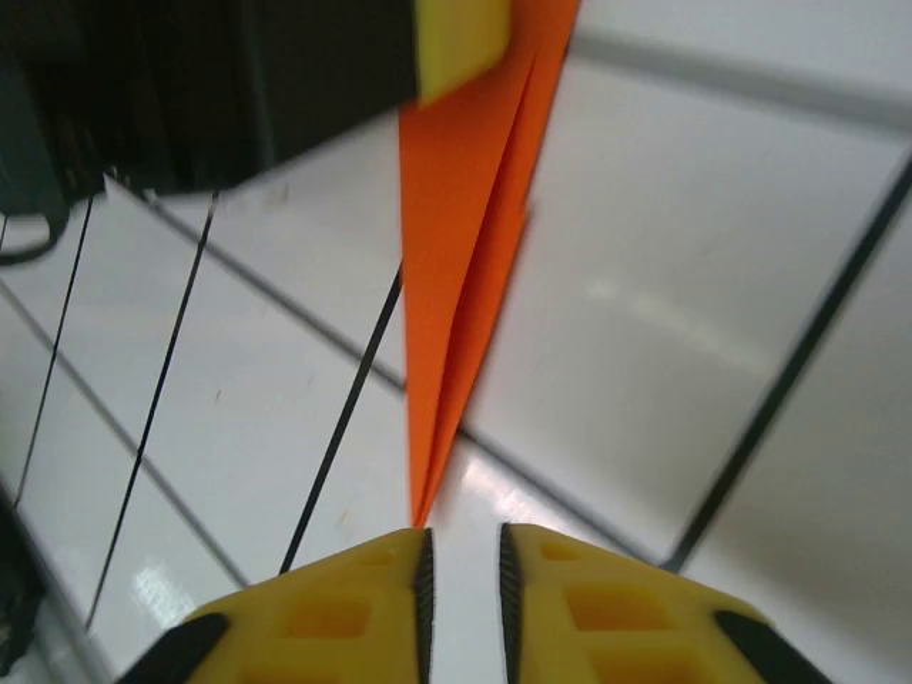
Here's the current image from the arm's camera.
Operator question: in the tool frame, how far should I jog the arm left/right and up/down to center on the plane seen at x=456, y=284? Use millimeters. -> Shift 2 millimeters to the left and 20 millimeters up.
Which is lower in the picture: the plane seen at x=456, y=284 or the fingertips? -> The fingertips are lower in the picture.
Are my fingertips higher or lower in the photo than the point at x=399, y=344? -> In the photo, the fingertips appear lower than the point at x=399, y=344.
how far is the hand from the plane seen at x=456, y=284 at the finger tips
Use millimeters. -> Around 78 millimeters to the plane seen at x=456, y=284.
